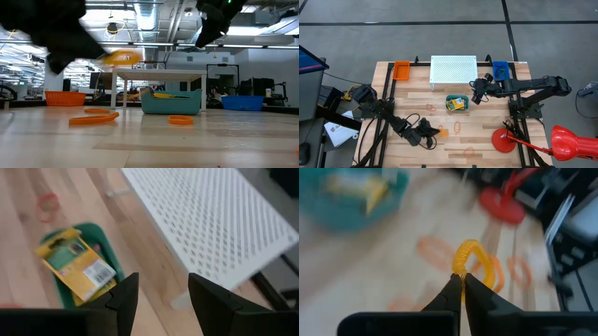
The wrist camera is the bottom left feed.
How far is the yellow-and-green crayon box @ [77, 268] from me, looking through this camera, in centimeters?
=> ~25.1 centimeters.
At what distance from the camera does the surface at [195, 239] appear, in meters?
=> ~0.210 meters.
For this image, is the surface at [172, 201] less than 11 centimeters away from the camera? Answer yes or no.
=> No.
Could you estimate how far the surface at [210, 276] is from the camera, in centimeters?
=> ~19.0 centimeters.
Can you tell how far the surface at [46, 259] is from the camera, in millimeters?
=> ~241 millimeters.
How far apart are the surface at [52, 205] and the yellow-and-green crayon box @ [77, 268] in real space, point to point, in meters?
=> ~0.188 meters.
